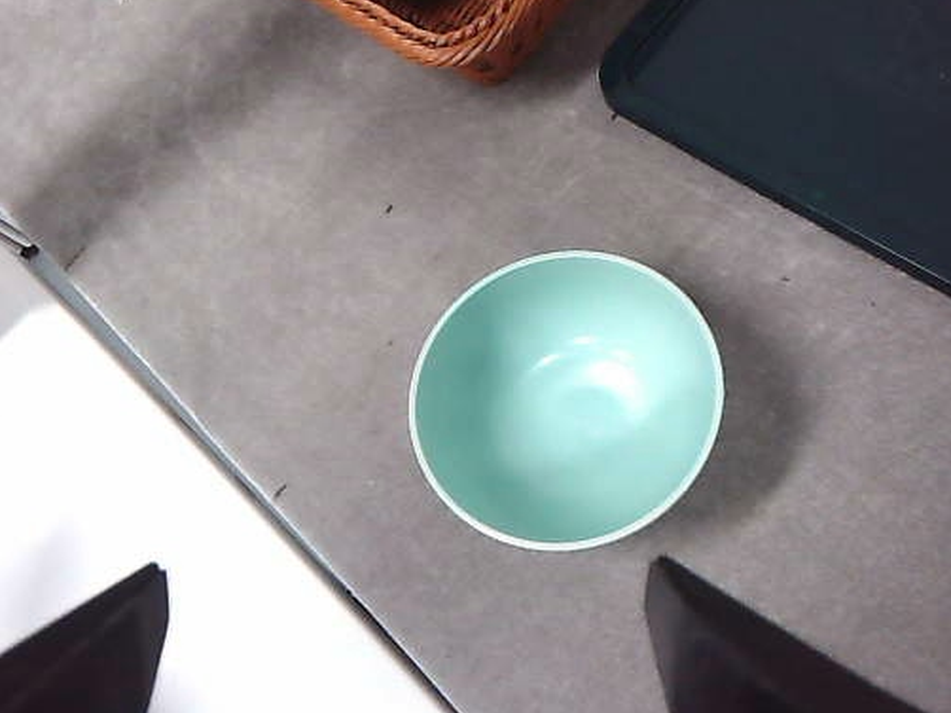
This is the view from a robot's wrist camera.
gripper-frame offset to the dark tray at (x=819, y=63) - right: 185 millimeters, up: 66 millimeters, forward: 306 millimeters
the teal bowl at (x=567, y=395) offset from gripper (L/R) - right: 70 millimeters
fingertip advance needed to reach the teal bowl at (x=567, y=395) - 243 millimeters
